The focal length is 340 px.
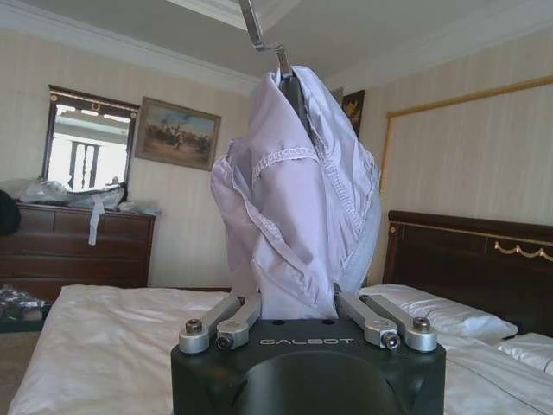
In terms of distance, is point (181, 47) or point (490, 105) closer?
point (490, 105)

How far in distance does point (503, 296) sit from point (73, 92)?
3.672 m

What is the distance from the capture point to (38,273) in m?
2.688

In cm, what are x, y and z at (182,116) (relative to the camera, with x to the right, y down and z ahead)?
(-100.4, -100.9, 357.9)

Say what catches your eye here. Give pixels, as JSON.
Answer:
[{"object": "shirt", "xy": [298, 199]}, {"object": "hook", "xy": [257, 33]}]

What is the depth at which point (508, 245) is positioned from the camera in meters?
1.869

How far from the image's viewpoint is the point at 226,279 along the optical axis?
3.962m

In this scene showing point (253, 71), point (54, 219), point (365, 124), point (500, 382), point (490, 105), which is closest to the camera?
point (500, 382)

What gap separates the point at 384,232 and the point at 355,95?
1.371 m

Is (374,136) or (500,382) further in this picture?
(374,136)

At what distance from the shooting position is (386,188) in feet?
9.155

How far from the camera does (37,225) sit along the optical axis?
2.664 metres

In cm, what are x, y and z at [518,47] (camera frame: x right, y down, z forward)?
(142.3, -97.4, 200.4)

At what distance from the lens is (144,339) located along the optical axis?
45.29 inches

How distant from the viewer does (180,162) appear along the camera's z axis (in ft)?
11.850

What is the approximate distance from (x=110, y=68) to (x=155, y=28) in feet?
2.102

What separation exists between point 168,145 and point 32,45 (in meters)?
1.389

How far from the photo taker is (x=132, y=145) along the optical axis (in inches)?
132.40
